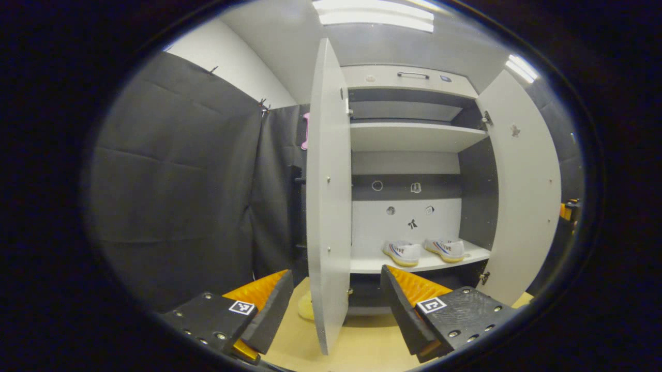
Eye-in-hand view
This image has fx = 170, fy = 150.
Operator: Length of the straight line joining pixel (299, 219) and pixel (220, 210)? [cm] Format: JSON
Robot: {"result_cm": 51.0}
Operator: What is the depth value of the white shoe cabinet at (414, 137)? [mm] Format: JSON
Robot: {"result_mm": 503}
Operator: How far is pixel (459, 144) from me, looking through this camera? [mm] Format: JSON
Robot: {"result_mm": 505}
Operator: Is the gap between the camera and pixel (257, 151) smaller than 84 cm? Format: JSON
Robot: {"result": false}
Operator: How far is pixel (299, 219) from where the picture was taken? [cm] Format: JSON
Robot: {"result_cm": 104.7}
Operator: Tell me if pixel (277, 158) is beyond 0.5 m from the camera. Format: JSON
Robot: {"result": true}
